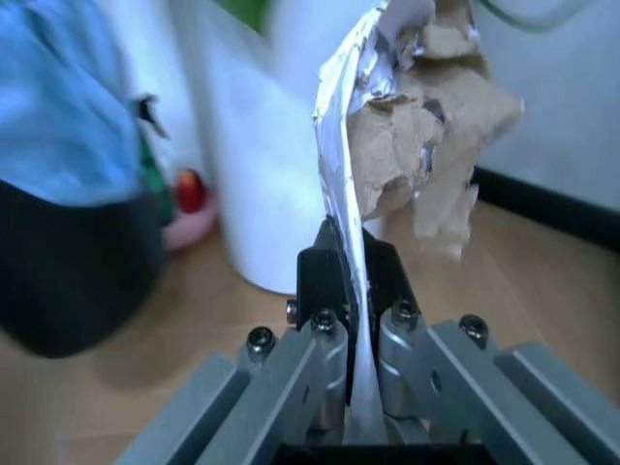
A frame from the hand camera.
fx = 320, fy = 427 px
(1) Depth of the surface at [523, 319] from the viewer?
Solution: The camera is 50.9 cm from the surface at [523, 319].
(2) How distant is the surface at [228, 340] from the surface at [272, 206]?
Solution: Looks like 18.1 cm.
(3) I'd like the distance from the camera to the surface at [171, 223].
Solution: 73.4 cm, roughly.
